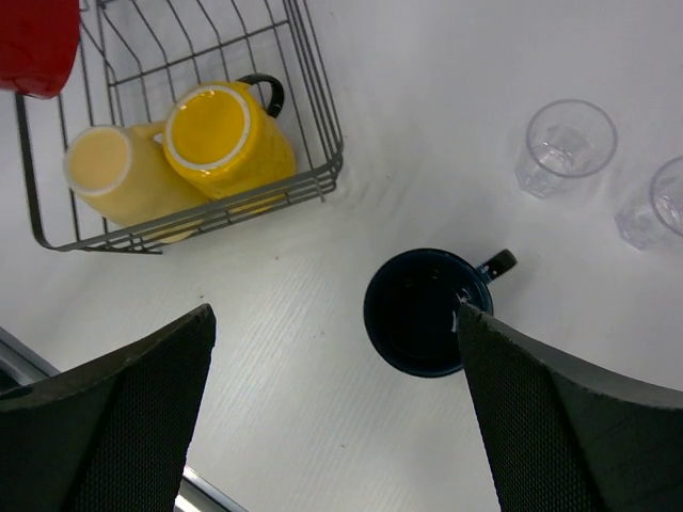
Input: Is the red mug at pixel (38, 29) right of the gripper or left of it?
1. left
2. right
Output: 1
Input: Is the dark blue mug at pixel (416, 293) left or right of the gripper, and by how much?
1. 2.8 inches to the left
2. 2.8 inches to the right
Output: 2
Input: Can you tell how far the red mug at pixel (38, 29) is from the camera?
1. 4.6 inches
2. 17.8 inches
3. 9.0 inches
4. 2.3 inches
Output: 3
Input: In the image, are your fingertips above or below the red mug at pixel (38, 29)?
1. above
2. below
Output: 2
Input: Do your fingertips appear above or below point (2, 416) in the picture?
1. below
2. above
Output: 2
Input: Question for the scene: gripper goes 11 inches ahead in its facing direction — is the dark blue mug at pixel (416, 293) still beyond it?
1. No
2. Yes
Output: 1
